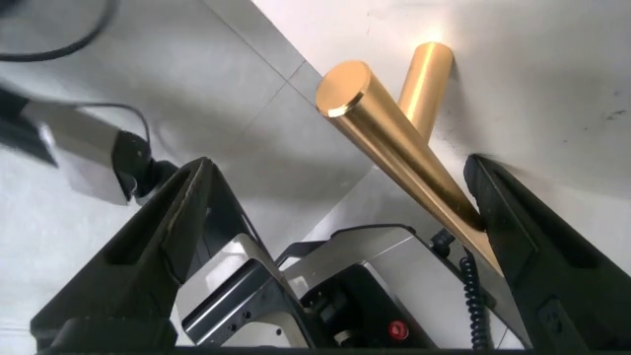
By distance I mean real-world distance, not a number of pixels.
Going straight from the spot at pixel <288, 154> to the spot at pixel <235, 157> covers 120 millimetres.
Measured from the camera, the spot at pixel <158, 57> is 527 millimetres away.
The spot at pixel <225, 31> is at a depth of 529 millimetres.
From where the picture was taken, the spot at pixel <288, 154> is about 747 millimetres away.
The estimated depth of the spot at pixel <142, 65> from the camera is 529 millimetres.
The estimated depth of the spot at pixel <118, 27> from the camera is 487 millimetres.
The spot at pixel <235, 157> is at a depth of 707 millimetres.
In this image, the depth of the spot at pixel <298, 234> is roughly 955 millimetres.
